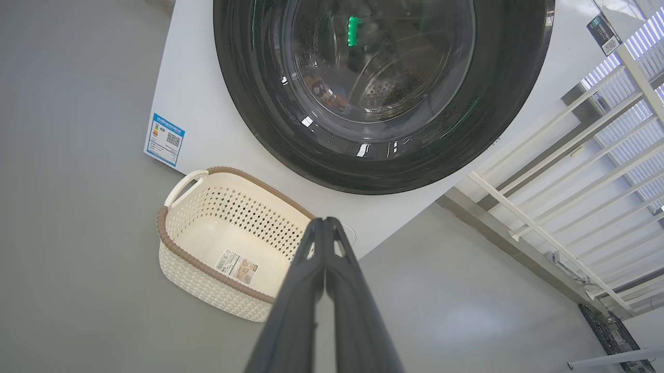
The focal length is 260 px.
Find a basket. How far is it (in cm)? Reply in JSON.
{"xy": [231, 227], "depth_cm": 54.8}
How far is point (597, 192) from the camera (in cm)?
131.6
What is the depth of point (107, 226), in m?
0.416
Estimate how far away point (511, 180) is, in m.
1.396
